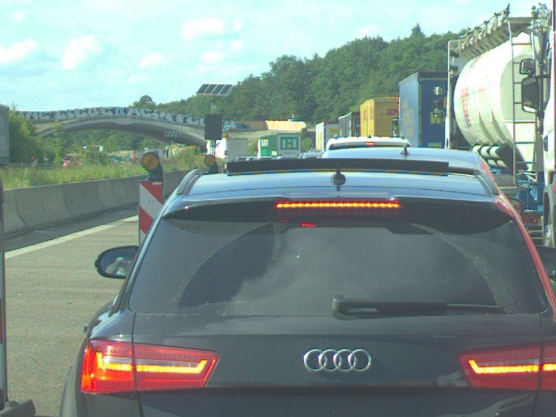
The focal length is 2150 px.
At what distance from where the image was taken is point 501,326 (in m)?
6.44

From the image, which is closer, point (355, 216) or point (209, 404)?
point (209, 404)

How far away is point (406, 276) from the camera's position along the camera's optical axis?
255 inches

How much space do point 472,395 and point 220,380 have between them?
0.77m

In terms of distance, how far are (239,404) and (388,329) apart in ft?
1.66

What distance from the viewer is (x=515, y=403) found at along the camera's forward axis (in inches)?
253

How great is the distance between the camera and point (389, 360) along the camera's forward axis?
6.49 m

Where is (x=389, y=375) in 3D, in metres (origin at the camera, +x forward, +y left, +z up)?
(6.40, -0.33, -0.49)

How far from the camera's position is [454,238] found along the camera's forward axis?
660 centimetres

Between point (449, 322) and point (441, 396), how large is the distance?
0.22 m

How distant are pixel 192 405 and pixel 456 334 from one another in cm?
85

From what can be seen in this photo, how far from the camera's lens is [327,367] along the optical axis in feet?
21.2

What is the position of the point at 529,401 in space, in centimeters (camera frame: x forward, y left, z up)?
(644, -76, -58)

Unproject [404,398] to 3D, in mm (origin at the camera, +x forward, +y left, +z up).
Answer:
(6429, -379, -565)

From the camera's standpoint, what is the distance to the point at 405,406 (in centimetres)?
641

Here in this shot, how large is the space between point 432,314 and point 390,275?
633 millimetres

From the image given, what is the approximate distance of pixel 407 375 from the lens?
6.50 metres

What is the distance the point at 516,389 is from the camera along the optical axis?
6481 millimetres

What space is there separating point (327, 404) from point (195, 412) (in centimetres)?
40

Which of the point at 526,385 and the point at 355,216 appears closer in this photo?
the point at 526,385
